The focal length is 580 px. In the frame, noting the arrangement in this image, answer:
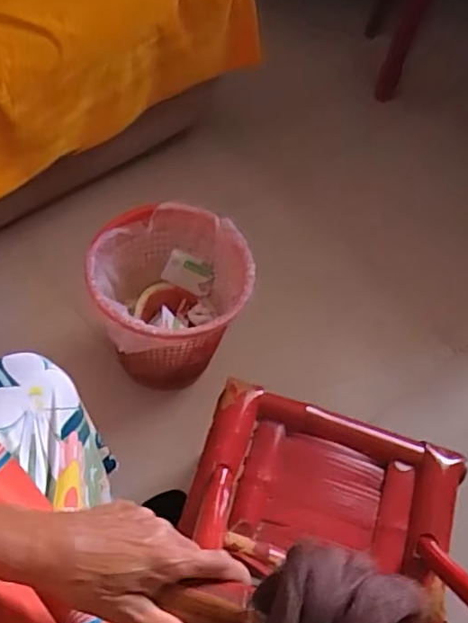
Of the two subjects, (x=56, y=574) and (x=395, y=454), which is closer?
(x=56, y=574)

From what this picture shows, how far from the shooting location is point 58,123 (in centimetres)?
120.9

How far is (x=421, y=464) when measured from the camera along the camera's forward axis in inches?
33.27

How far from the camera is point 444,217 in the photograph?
1964mm

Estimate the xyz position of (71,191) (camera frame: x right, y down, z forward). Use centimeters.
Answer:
(-42.3, -29.0, 152.7)

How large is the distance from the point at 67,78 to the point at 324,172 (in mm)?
826

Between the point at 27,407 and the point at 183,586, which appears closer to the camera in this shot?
the point at 183,586

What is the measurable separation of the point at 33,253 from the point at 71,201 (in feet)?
0.638

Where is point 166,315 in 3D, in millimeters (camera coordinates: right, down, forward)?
(-118, 13, 972)

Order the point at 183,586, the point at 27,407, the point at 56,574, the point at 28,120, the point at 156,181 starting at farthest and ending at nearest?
1. the point at 156,181
2. the point at 28,120
3. the point at 27,407
4. the point at 183,586
5. the point at 56,574

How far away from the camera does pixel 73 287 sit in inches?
66.90

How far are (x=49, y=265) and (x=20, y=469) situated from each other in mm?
1204

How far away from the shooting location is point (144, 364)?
1.111m

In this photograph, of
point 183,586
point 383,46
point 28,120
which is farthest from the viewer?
point 383,46

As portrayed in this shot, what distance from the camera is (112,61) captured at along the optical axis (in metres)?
1.200

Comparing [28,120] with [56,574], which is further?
[28,120]

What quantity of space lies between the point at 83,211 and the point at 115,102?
39.9 centimetres

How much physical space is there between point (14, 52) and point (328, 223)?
39.41 inches

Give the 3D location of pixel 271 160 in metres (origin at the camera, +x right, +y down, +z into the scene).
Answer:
(0.086, -0.387, 1.692)

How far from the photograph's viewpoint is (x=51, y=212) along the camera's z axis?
1.551 m

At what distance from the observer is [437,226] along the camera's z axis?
1951 millimetres

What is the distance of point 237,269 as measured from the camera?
1.066 metres

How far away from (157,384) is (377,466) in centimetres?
48.1
